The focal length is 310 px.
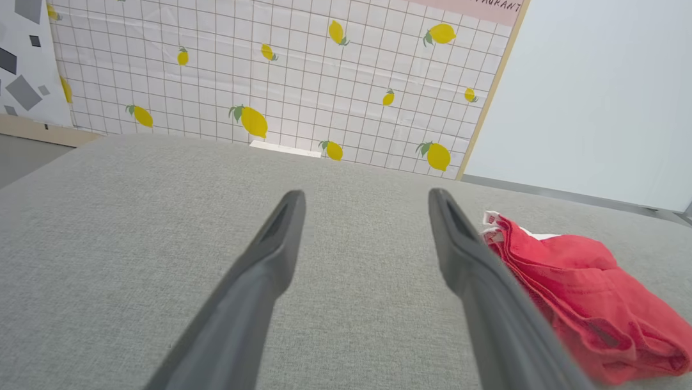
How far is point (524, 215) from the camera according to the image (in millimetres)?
421

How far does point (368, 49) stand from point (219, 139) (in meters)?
0.53

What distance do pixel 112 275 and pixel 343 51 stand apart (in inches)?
30.07

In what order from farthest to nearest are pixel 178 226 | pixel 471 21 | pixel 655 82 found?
pixel 655 82, pixel 471 21, pixel 178 226

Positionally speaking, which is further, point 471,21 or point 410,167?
point 410,167

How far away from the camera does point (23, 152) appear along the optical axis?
0.94 metres

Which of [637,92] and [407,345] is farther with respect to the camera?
[637,92]

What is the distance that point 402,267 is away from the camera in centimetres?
28.9

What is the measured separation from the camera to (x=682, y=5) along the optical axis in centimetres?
84.4

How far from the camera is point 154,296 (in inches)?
8.98

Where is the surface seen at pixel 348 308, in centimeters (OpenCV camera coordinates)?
(0.2, 8.7, 24.5)

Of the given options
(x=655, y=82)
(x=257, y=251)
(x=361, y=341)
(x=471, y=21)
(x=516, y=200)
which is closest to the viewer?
(x=257, y=251)

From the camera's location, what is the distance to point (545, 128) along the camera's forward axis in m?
1.06

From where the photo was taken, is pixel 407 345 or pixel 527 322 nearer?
pixel 527 322

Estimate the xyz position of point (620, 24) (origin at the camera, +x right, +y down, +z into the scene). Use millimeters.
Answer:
(845, -526, 877)

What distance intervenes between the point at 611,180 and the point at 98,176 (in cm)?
156.0

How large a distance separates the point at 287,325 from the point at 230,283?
16.9 cm

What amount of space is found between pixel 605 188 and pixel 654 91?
15.33 inches

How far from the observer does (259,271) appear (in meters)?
0.08

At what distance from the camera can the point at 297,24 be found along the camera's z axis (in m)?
0.79

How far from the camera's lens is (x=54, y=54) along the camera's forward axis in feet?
2.75

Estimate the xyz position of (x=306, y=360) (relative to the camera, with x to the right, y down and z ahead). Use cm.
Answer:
(-2.6, 10.8, 20.9)

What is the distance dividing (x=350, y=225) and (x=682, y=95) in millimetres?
1400
